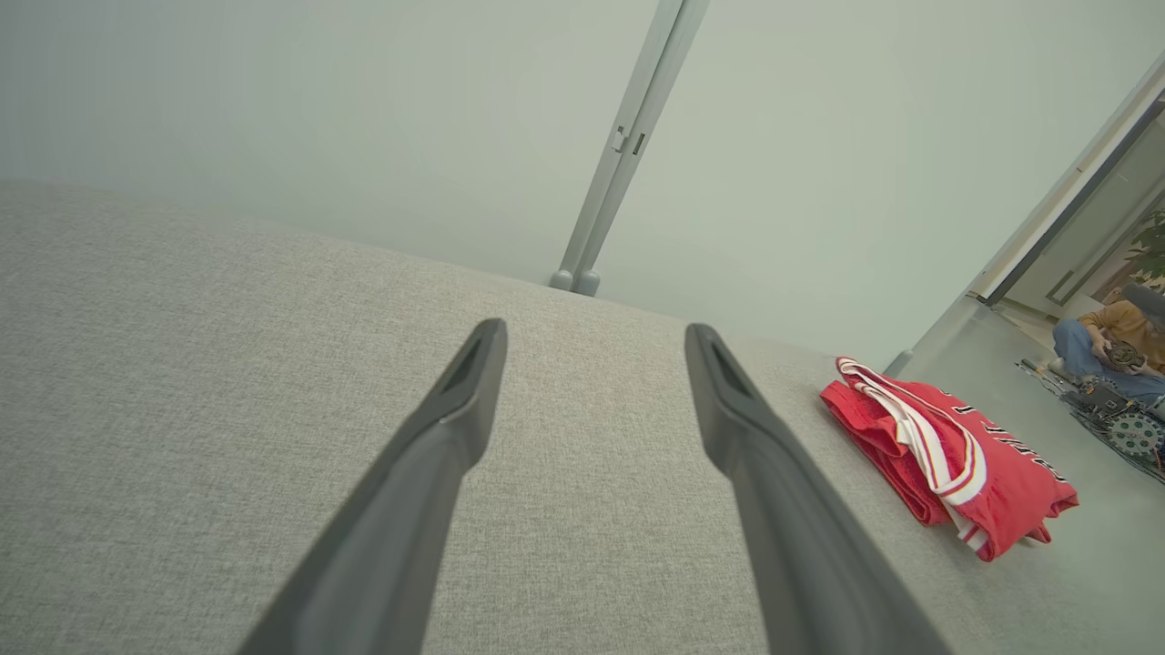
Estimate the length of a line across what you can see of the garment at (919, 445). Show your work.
Actual size ~ 22.8 cm
Edge pixels: (830, 384), (1050, 536)
Apparent size = sqrt((1050 - 830)**2 + (536 - 384)**2) = 267 px
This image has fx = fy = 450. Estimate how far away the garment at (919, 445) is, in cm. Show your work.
Distance = focal length * actual size / apparent size = 450 * 22.8 / 267 = 38.4 cm
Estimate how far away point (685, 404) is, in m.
0.359
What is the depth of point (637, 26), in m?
0.608
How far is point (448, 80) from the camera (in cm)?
58.9
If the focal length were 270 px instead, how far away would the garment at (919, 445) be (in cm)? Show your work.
Distance = focal length * actual size / apparent size = 270 * 22.8 / 267 = 23.1 cm
